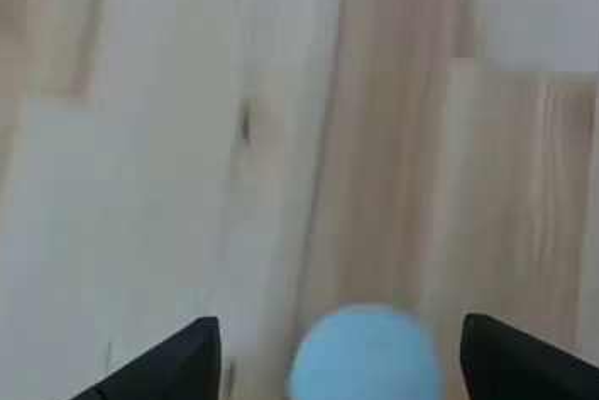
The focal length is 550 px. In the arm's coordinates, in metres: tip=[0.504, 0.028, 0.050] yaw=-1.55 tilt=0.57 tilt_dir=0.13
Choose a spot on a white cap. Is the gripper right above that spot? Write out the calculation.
White cap: at (361, 380)
Where the gripper would land: (340, 341)
Error right in the image: about 0.004 m
Error up in the image: about -0.007 m
Image right, in the arm's axes = (cos(yaw), sin(yaw)) = (cos(-1.55), sin(-1.55)) = (0.021, -1.000)
Image up, in the arm's axes = (-sin(yaw), cos(yaw)) = (1.000, 0.021)
Move = error right * image right + error up * image up = 0.004 * (0.021, -1.000) + (-0.007) * (1.000, 0.021) = (-0.007, -0.004) m
Goal = tip + move = (0.504, 0.028) + (-0.007, -0.004) = (0.497, 0.024) m
Length of the move = sqrt((-0.007)^2 + (-0.004)^2) = 0.008 m
Lined up (within 0.02 m)? 0.008 < 0.02, so yes
